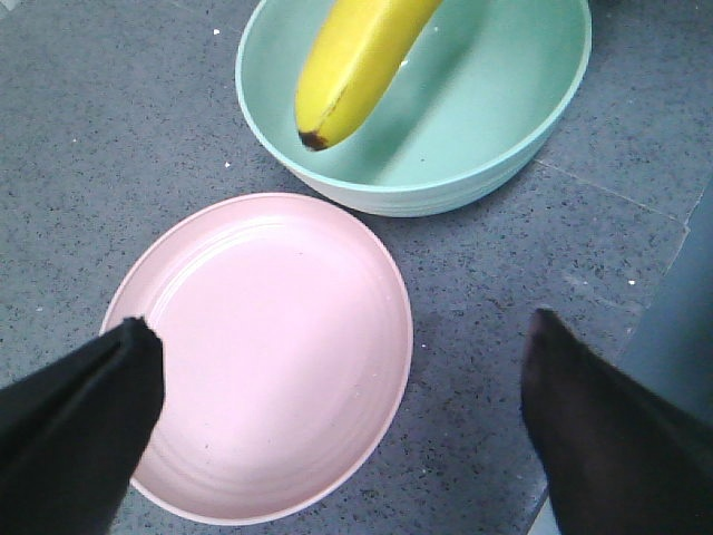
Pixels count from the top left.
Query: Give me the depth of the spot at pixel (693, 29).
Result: ~38.1 cm
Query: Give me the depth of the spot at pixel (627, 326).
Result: ~30.8 cm
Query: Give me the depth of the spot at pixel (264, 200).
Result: ~36.5 cm
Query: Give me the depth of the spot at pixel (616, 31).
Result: ~39.3 cm
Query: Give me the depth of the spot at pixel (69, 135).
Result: ~46.5 cm
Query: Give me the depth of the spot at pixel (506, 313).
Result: ~32.4 cm
